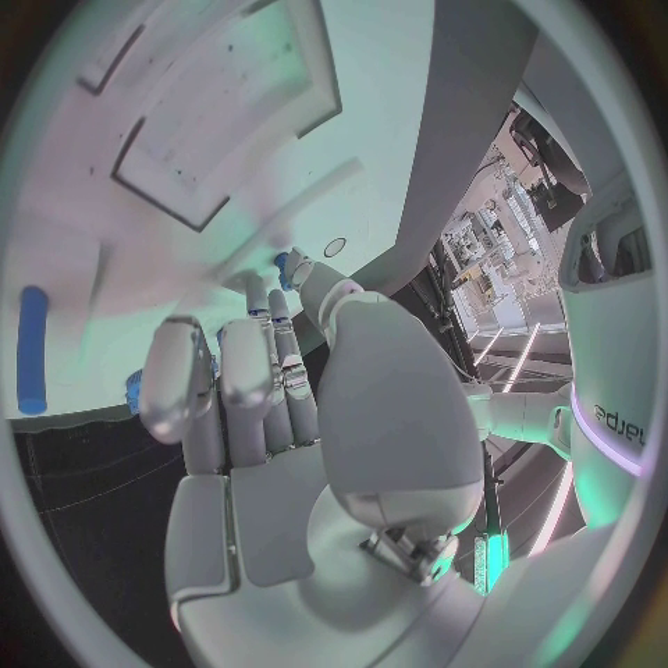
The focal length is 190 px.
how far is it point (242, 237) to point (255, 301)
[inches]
1.4 inches

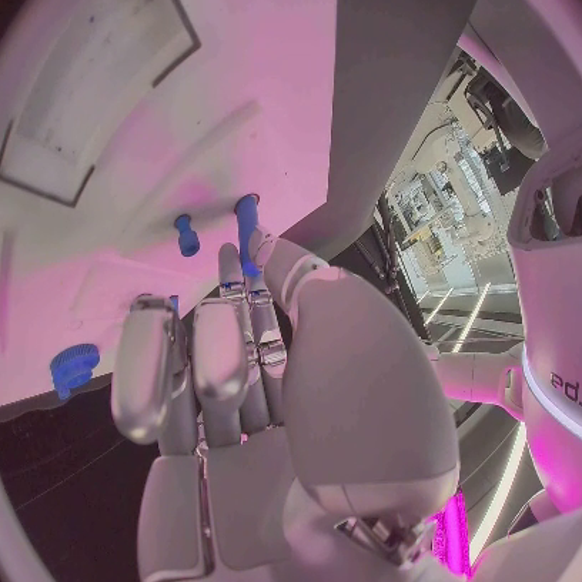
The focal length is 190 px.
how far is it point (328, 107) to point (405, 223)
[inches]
124.8 inches

